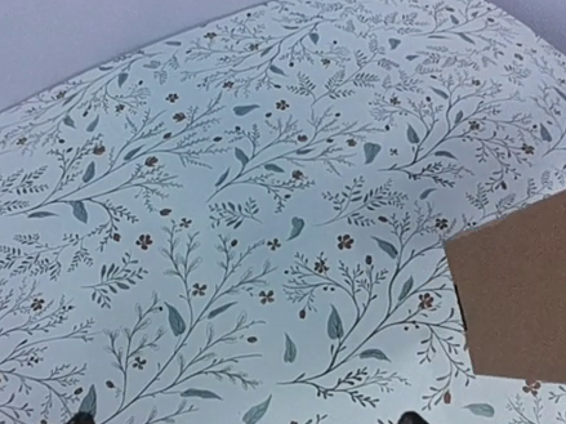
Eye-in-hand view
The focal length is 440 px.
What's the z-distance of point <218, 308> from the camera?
Point <218, 308> sits about 0.386 m away.
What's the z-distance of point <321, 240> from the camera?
Point <321, 240> sits about 0.424 m away.
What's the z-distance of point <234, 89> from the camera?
Point <234, 89> sits about 0.548 m away.
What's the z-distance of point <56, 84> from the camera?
Point <56, 84> sits about 0.571 m away.
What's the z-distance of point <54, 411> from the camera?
Point <54, 411> sits about 0.326 m away.
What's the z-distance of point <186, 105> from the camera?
Point <186, 105> sits about 0.533 m away.
